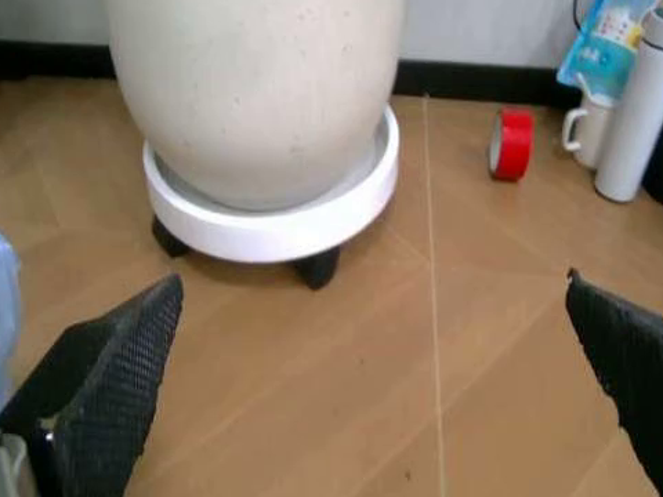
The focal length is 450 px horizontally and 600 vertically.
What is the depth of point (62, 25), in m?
1.031
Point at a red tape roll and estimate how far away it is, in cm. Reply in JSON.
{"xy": [513, 142], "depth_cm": 74.1}
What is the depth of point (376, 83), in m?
0.539
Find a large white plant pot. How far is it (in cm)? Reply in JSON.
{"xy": [254, 72], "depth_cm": 46.3}
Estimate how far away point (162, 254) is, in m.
0.697
